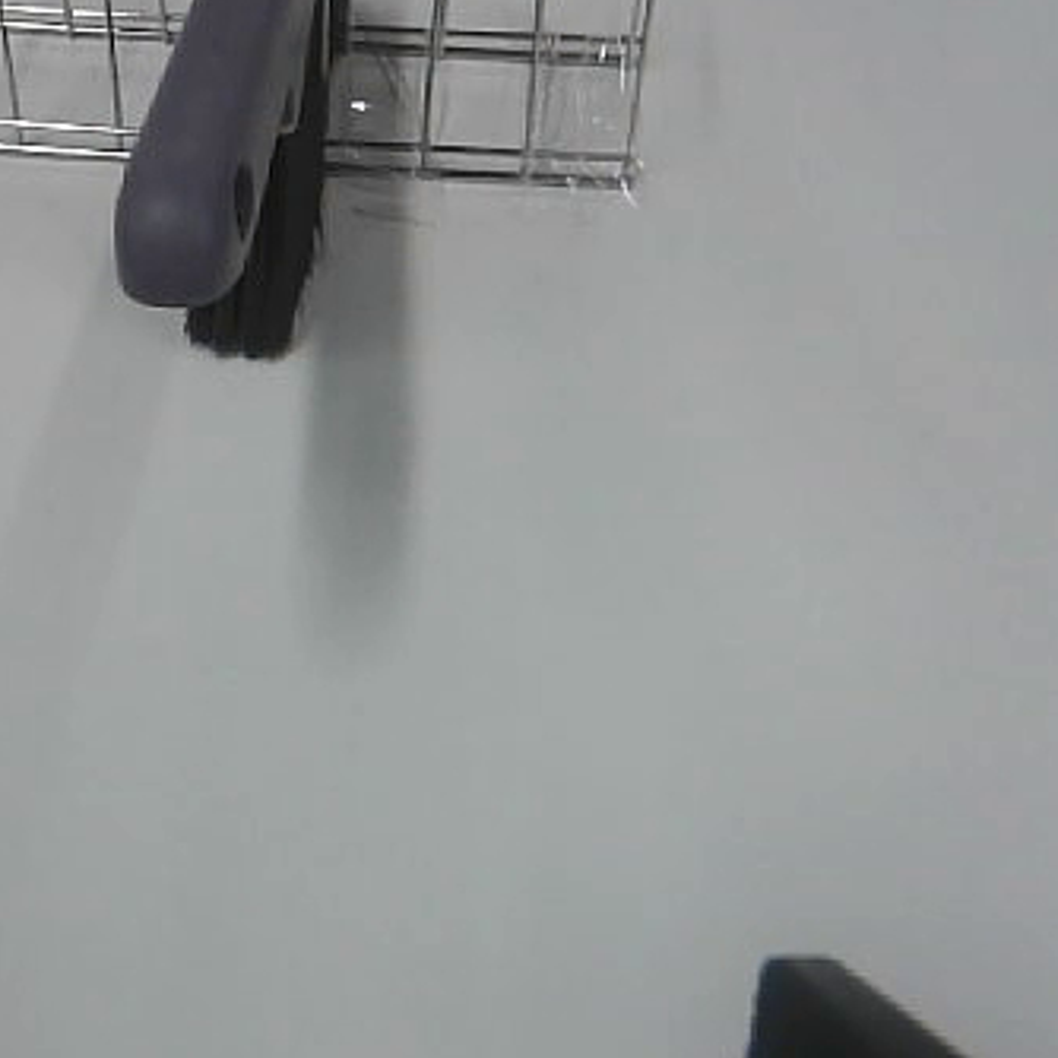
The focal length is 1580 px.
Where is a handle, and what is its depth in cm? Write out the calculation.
Position in the image: (223, 106)
Opposite edges: (153, 102), (273, 144)
Size in pixels = sqrt((273 - 153)**2 + (144 - 102)**2) = 127 px
True size ~ 2.8 cm
Depth = focal length * true size / size in pixels = 1580 * 2.8 / 127 = 34.8 cm
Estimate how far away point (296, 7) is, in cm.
39.7
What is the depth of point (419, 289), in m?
0.530
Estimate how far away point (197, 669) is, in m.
0.429
